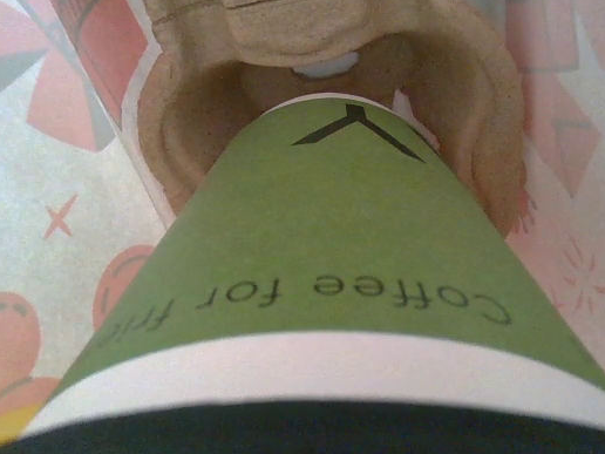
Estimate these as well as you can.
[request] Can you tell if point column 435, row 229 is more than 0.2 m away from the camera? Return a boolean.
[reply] false
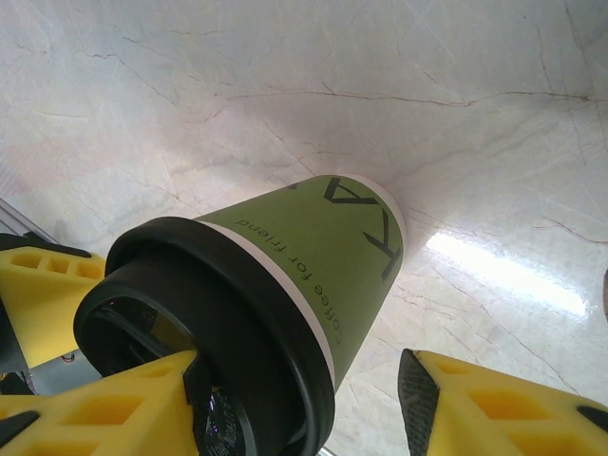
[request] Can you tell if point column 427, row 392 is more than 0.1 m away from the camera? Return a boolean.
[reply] false
